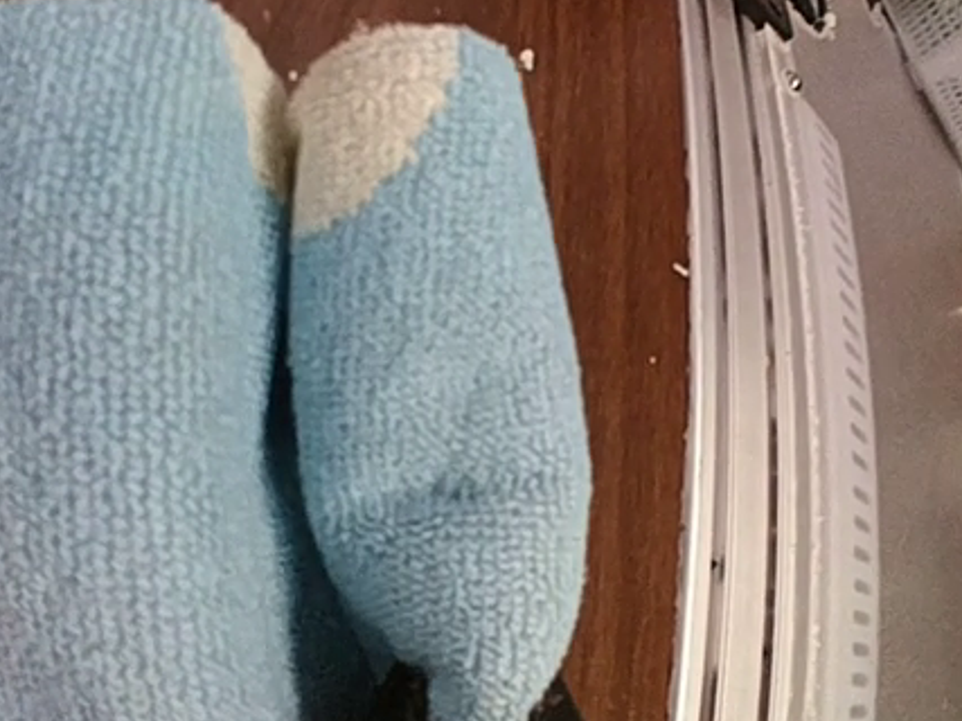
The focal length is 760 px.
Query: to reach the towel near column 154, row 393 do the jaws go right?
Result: No
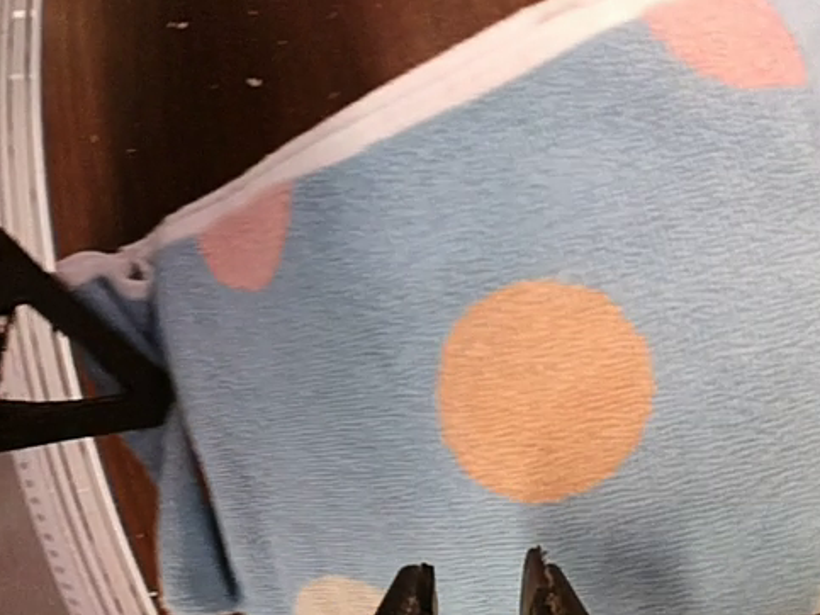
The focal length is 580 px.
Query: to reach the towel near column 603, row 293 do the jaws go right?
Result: Yes
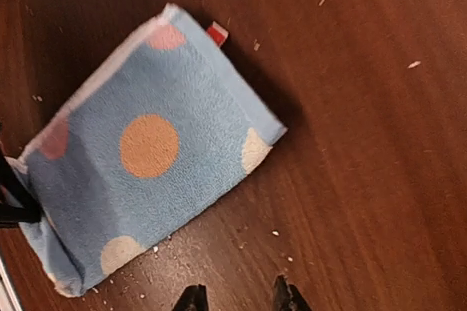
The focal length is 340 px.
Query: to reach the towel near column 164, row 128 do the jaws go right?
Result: No
